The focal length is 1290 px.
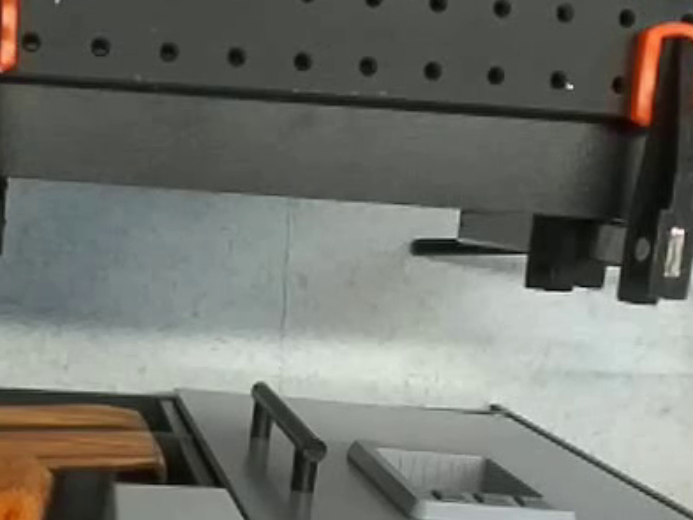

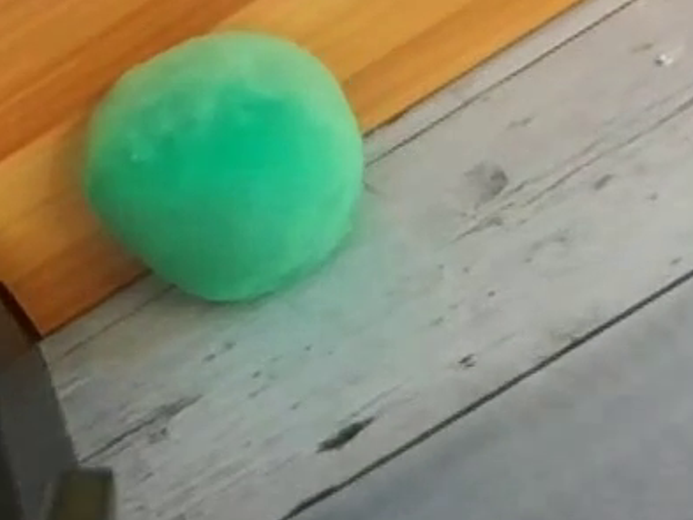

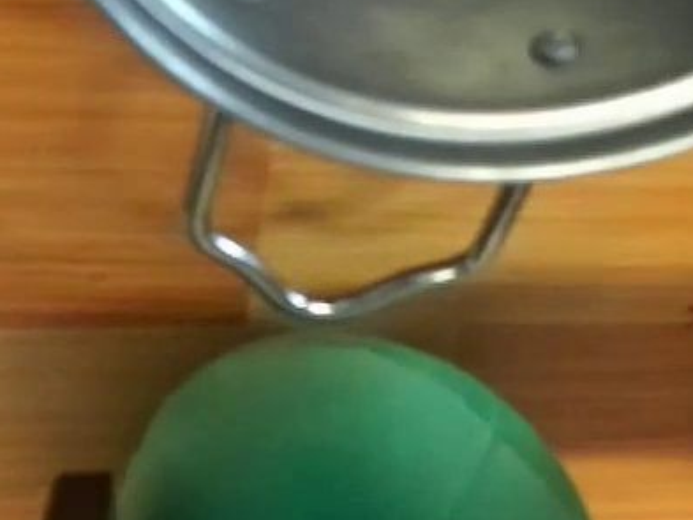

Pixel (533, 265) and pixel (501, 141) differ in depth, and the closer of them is pixel (501, 141).
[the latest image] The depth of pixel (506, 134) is 0.13 m.
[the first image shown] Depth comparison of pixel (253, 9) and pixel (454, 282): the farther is pixel (454, 282).
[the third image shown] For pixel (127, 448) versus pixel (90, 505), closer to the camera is pixel (90, 505).
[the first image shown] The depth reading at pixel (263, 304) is 1.41 m.
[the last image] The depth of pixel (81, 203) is 0.16 m.
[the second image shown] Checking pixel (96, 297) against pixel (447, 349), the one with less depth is pixel (447, 349).
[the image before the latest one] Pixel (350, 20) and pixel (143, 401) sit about 0.12 m from each other.
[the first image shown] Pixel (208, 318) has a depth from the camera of 1.40 m.
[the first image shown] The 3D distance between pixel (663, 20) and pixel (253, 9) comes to 0.18 m.
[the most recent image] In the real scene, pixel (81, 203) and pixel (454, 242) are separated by 0.05 m, point to point.
